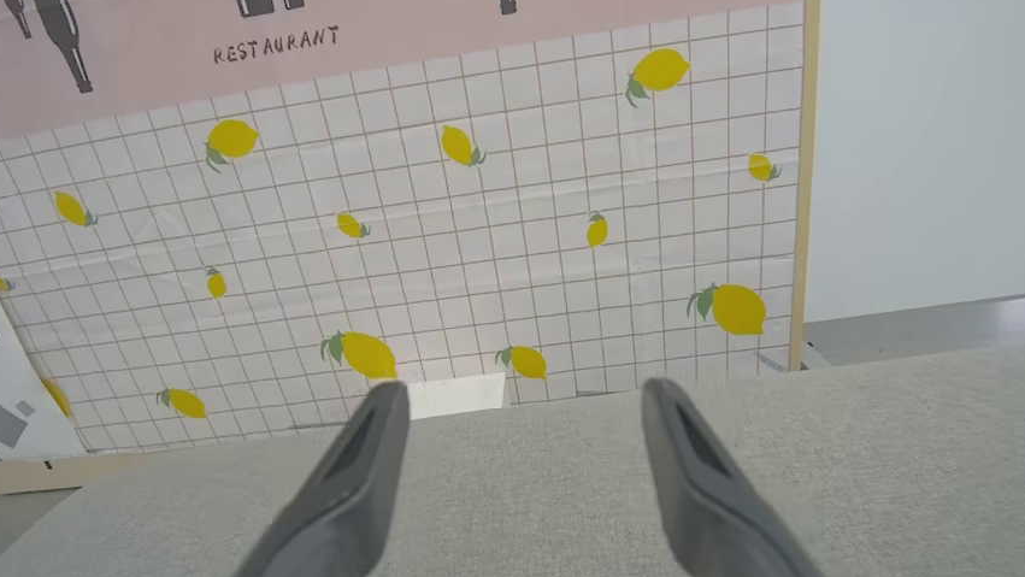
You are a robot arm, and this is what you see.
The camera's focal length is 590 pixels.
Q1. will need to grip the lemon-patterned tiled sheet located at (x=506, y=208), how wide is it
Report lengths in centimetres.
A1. Approx. 46.0 centimetres

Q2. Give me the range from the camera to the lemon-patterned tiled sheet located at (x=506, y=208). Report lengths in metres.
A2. Approx. 0.847 metres

